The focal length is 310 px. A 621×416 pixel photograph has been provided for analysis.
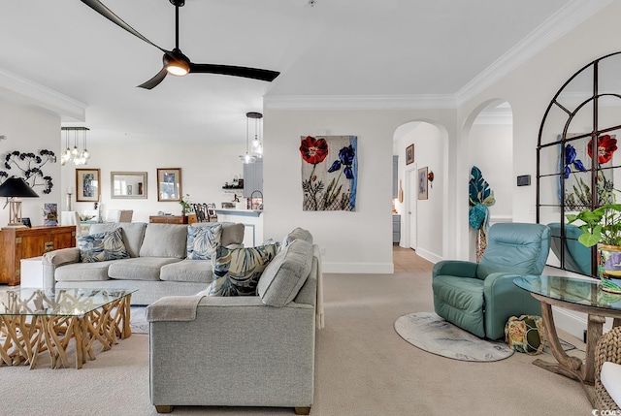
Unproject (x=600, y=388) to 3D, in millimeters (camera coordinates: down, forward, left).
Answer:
(849, 1465, -1362)

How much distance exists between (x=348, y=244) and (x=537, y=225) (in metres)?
2.66

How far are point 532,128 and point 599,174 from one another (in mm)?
916

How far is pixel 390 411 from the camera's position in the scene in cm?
170

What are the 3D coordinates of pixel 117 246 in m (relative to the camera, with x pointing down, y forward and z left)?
(0.45, 3.60, 2.23)

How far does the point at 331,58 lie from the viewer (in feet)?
11.9

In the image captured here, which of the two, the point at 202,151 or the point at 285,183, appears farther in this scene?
the point at 202,151

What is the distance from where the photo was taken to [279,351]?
1.62 metres

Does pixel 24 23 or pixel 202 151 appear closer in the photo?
pixel 24 23

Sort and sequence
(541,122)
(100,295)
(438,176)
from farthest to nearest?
1. (438,176)
2. (541,122)
3. (100,295)

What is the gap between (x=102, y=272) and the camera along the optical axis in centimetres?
327

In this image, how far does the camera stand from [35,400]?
5.78 ft

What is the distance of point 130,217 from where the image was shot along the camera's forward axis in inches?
292

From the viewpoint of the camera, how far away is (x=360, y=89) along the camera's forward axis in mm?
4566

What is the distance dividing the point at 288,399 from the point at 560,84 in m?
3.47

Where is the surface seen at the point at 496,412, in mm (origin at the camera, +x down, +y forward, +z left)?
(1115, 1696, -1012)

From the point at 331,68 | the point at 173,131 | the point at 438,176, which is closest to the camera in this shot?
the point at 331,68

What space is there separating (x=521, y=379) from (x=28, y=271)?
472cm

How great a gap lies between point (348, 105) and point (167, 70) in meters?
2.93

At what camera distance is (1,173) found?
4352 mm

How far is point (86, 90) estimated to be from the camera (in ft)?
15.3

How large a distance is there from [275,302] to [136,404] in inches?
39.6

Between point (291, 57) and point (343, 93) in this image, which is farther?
point (343, 93)
